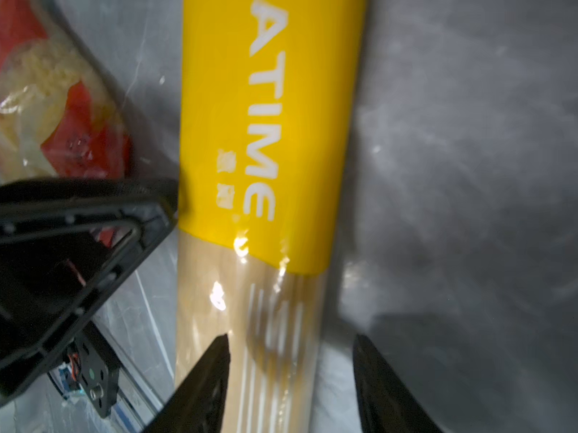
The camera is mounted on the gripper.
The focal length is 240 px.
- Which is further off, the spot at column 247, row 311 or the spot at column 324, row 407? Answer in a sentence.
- It's the spot at column 324, row 407.
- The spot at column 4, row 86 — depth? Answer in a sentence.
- I'd estimate 7.3 inches.
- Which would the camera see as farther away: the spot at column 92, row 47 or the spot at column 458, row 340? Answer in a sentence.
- The spot at column 92, row 47 sits farther back.
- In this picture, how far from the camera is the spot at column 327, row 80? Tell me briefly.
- 3.1 inches, roughly.
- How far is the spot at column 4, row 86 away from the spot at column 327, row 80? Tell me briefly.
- Looks like 10.2 inches.
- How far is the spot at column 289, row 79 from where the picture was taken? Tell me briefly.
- Close to 3.0 inches.
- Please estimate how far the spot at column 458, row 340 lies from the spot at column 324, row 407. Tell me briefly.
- Around 2.8 inches, point to point.
